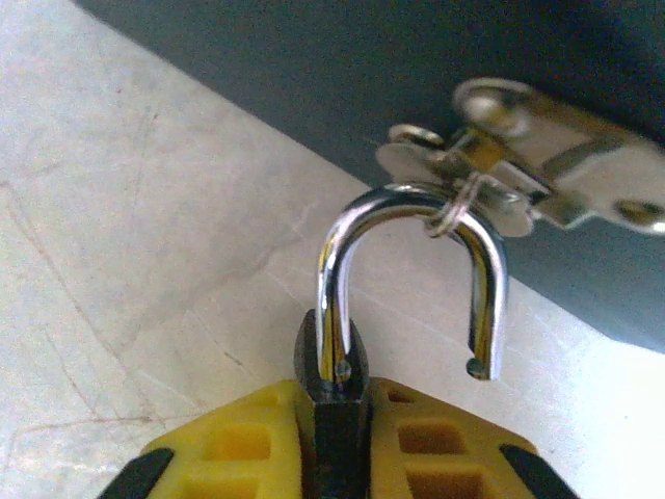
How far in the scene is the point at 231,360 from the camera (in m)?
0.094

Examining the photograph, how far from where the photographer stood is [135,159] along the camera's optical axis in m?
0.088

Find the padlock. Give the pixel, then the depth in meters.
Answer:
(330,359), 0.068 meters

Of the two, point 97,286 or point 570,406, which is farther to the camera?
point 570,406

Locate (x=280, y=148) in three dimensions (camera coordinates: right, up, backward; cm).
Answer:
(-1.1, 2.3, -9.3)

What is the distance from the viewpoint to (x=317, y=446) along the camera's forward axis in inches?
2.59

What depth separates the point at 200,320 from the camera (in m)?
0.092

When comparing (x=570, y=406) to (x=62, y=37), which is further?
(x=570, y=406)

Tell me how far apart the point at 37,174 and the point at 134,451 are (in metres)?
0.064

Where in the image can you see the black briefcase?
(313,62)

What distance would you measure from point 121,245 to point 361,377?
0.193 ft

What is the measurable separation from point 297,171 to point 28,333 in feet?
0.222

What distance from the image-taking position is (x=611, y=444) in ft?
0.367

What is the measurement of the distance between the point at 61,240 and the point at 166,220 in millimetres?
22

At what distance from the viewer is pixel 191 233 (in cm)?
9.1

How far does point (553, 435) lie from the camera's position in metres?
0.109

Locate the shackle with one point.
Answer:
(405, 199)

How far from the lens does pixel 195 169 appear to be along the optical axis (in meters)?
0.090

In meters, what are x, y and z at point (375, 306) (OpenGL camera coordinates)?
(0.012, -0.013, -0.098)

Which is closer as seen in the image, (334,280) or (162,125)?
(334,280)
